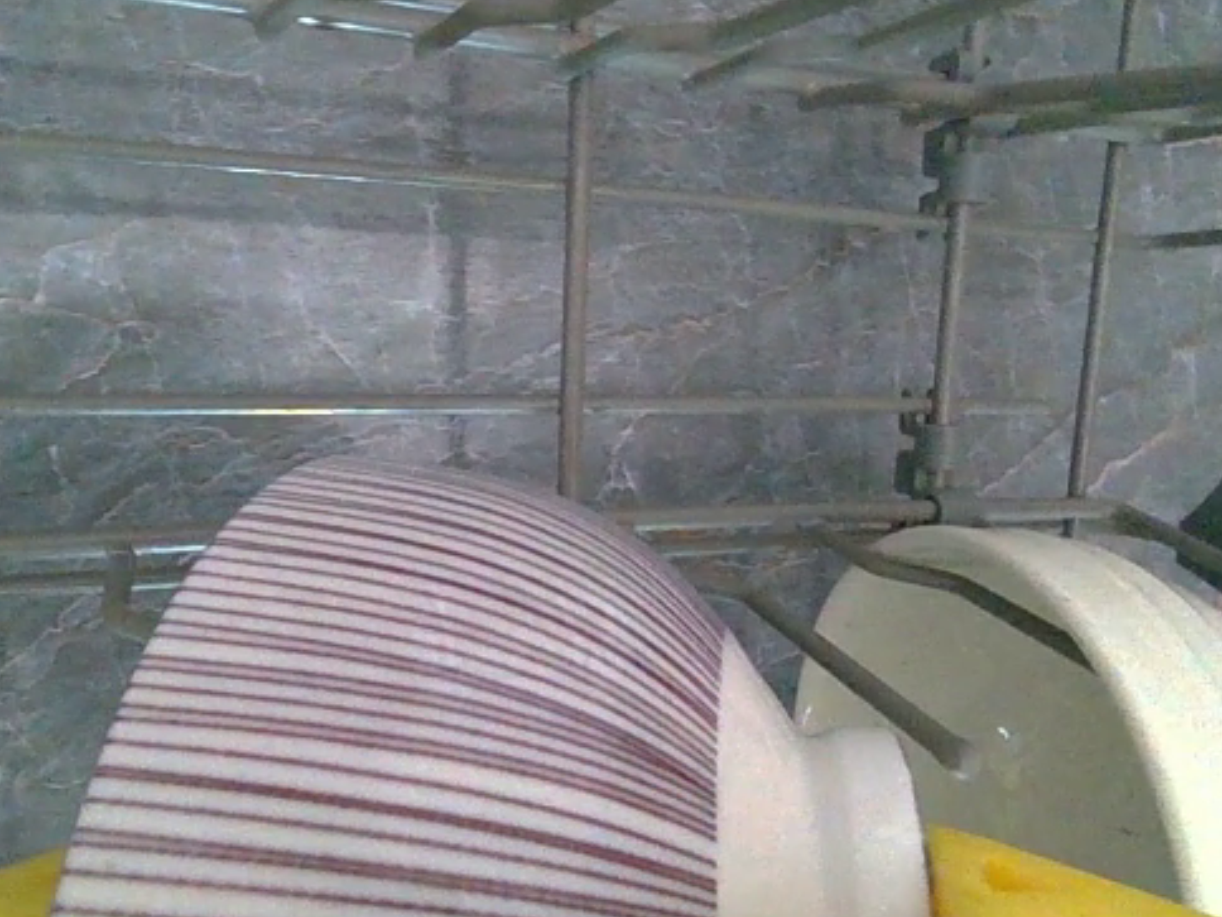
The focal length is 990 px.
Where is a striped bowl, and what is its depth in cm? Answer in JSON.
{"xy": [460, 829], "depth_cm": 7.0}
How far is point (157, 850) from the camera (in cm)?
6.5
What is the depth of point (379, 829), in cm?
6.9
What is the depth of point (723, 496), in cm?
24.4
